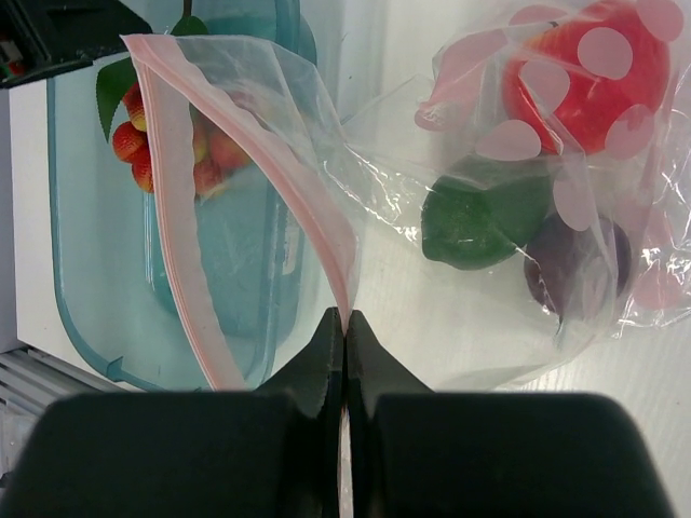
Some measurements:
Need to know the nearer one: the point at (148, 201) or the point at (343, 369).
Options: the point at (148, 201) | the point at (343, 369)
the point at (343, 369)
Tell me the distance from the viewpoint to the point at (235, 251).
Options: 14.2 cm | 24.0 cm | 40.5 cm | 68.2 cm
40.5 cm
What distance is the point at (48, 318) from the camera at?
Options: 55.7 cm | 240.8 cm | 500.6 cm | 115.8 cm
55.7 cm
